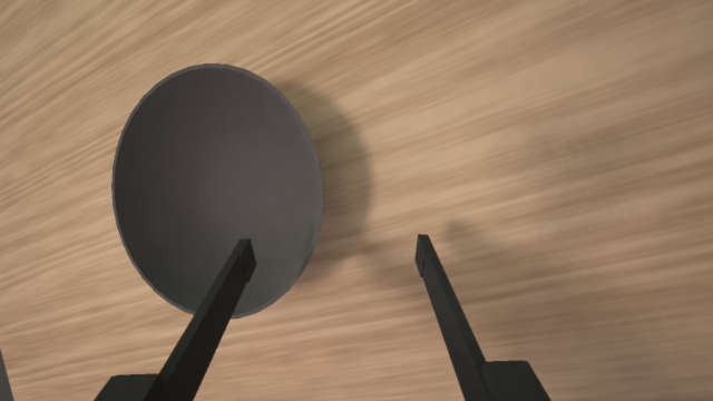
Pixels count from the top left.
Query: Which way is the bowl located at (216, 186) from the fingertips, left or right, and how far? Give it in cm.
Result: left: 11.9
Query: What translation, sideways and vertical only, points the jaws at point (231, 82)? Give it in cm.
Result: left: 7.8 / up: 8.5
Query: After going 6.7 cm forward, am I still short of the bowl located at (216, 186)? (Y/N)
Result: Y
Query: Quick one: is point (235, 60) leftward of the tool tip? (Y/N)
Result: Y
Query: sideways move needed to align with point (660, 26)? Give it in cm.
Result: right: 20.6
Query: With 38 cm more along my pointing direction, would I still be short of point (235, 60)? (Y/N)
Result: N
